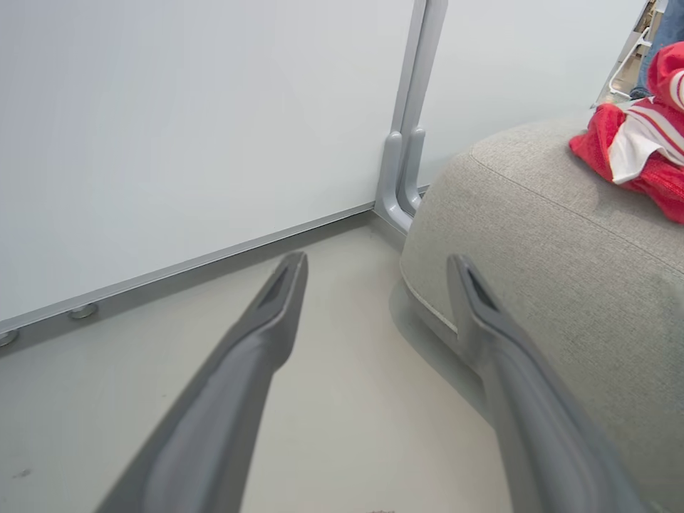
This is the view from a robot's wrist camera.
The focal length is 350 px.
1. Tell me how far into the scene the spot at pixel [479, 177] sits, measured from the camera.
15.7 in
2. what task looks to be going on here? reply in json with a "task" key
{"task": "unclear, the gripper is open and empty, though it may be about to pick up the red and white fabric"}
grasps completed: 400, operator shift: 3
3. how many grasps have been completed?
400 grasps have been completed.
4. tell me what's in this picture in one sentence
an open, empty gripper points over a pale floor, with white panels behind it and a grey padded seat on the right that has something red and white lying on it.
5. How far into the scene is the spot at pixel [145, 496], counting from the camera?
2.0 in
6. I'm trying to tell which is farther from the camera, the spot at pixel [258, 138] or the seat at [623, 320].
The spot at pixel [258, 138]
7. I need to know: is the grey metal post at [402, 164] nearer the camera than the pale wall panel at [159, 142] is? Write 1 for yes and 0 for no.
0
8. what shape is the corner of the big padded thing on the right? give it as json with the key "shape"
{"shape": "rounded"}
